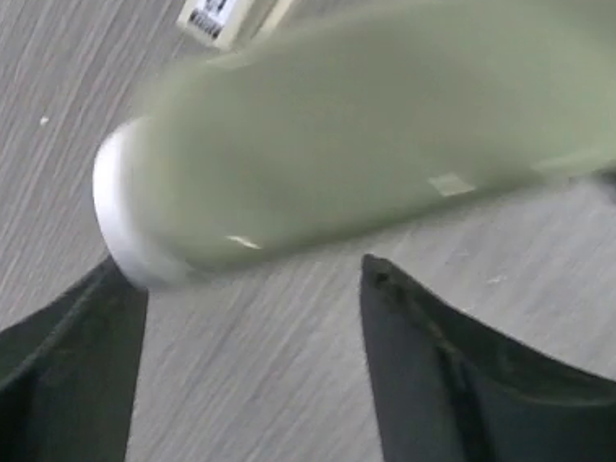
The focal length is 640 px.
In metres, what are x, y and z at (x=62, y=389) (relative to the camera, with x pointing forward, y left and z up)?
(0.085, 0.033, -0.021)

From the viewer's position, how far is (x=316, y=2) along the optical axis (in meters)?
0.251

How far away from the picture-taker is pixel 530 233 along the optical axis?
0.852ft

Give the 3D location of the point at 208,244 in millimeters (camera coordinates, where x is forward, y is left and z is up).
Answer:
(75, 12, -2)

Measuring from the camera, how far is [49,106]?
28.3cm

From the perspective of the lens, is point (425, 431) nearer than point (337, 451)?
Yes

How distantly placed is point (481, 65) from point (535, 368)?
0.038 metres

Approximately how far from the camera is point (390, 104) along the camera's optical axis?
0.074m

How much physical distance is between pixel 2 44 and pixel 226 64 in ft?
0.825

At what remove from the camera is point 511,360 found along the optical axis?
86 millimetres

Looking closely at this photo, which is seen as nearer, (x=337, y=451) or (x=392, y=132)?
(x=392, y=132)

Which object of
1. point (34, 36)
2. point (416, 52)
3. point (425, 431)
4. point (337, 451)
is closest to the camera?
point (416, 52)

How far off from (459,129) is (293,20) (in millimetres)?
197

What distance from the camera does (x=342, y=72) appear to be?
74 millimetres

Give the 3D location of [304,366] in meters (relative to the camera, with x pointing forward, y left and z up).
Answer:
(0.292, 0.002, -0.060)

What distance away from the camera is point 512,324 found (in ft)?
0.887

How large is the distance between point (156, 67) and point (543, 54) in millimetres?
223

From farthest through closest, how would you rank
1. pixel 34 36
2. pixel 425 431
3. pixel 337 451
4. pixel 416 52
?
pixel 337 451 > pixel 34 36 > pixel 425 431 > pixel 416 52

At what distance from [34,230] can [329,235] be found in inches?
10.27

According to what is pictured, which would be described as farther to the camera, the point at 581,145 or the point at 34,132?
the point at 34,132

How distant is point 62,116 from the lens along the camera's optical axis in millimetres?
283

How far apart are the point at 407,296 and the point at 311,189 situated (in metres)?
0.045

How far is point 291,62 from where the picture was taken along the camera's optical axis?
0.074m
